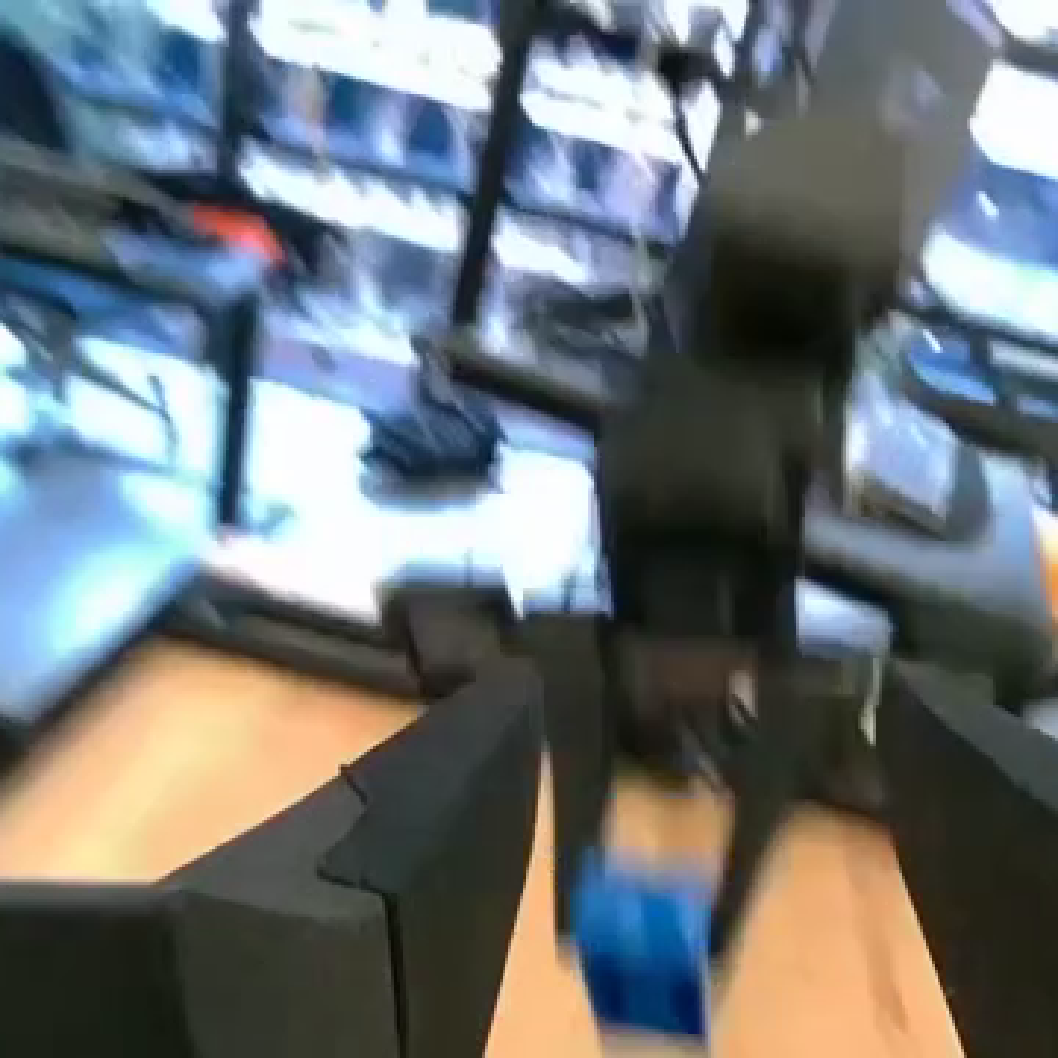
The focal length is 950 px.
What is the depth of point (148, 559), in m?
2.301
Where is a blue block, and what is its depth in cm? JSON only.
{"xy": [639, 912], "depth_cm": 23.4}
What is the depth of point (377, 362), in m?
3.330
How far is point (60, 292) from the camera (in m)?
2.577
